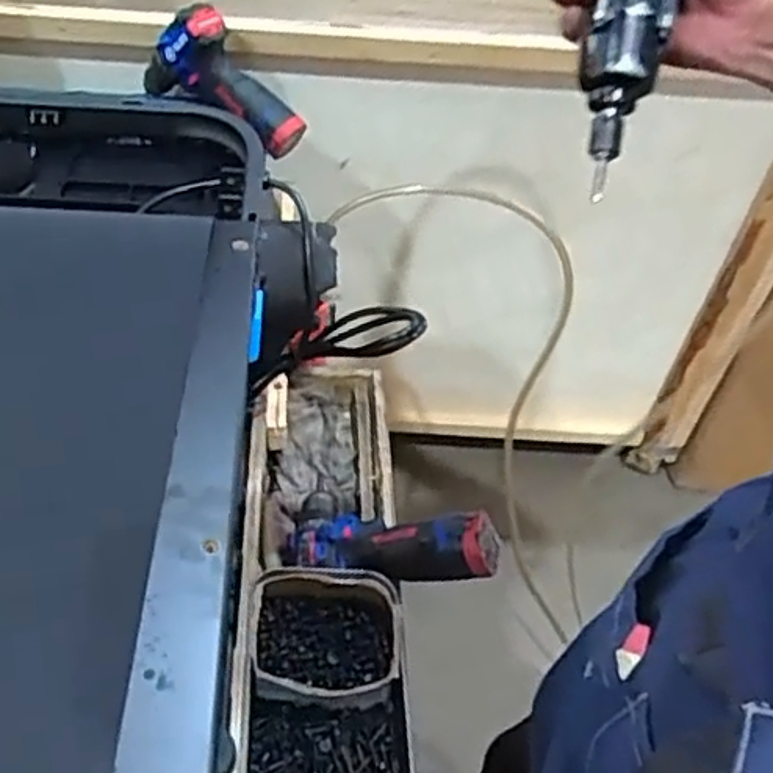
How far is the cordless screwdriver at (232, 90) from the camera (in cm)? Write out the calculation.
Edges: (154, 47), (306, 124)
Actual size across the line of sight: about 20.3 cm
Size in pixels = sqrt((306 - 154)^2 + (124 - 47)^2) = 170 px
Focal length: about 910 px
Depth = focal length * actual size / size in pixels = 910 * 20.3 / 170 = 108.7 cm
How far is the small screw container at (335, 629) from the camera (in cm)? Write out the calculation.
Edges: (253, 638), (401, 638)
Actual size across the line of sight: about 12.5 cm
Size in pixels = 401 - 253 = 148 px
Depth = focal length * actual size / size in pixels = 910 * 12.5 / 148 = 76.9 cm
